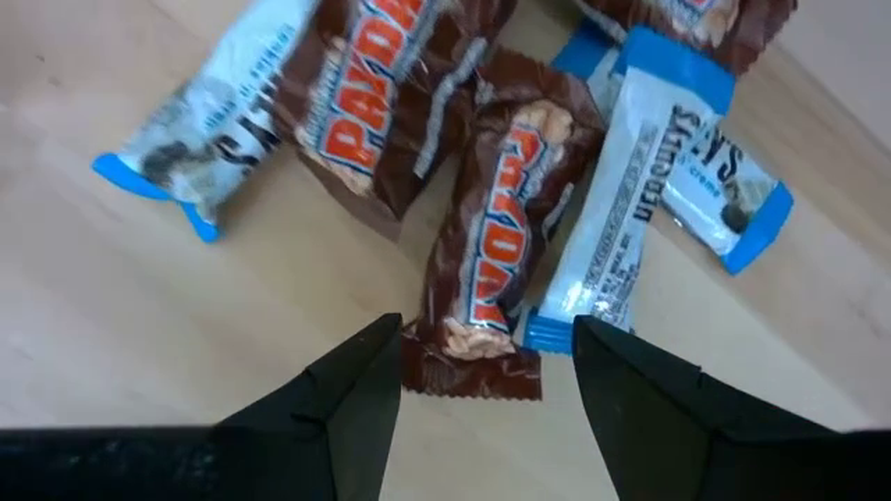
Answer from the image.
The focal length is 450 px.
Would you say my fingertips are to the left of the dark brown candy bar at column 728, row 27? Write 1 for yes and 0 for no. 1
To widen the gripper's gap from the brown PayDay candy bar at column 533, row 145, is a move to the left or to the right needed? left
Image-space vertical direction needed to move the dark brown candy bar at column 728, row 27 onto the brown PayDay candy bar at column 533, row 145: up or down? down
